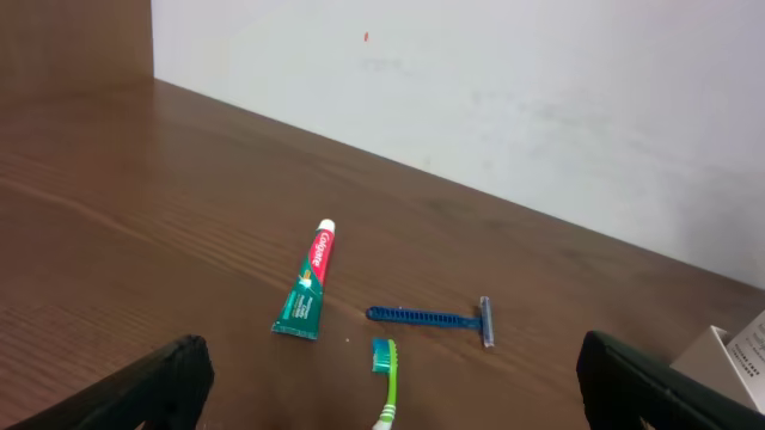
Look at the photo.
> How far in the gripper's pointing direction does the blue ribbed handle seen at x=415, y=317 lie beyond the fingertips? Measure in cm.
19.6
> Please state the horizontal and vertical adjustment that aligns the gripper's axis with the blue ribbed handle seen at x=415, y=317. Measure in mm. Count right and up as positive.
(26, -157)
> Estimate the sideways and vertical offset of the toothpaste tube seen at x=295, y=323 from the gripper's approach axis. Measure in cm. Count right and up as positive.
(-6.8, -13.1)
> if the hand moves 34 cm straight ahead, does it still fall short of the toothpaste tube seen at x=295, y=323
No
